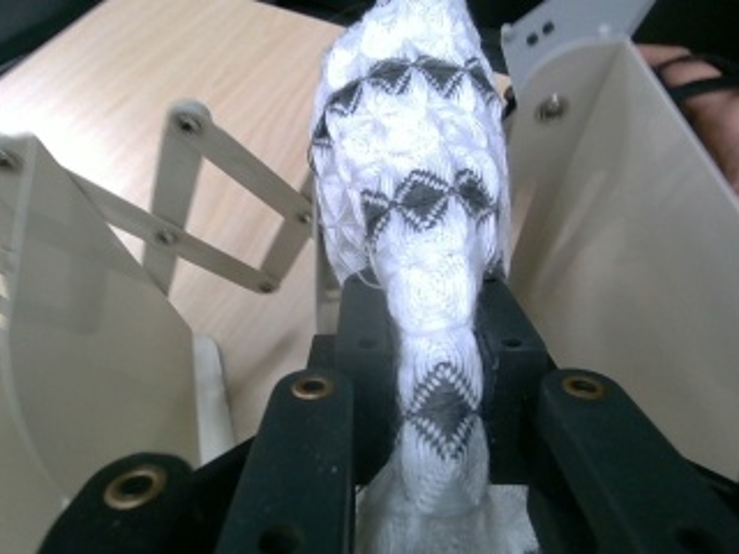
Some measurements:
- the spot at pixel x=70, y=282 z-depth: 6 inches.
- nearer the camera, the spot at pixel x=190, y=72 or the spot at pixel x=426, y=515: The spot at pixel x=426, y=515.
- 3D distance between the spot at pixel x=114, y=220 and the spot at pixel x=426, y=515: 7 inches.
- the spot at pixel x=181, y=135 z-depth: 6 inches.
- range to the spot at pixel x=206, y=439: 10 inches.
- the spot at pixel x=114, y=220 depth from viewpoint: 7 inches.
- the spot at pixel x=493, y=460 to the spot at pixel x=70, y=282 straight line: 6 inches.
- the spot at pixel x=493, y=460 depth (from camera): 3 inches.
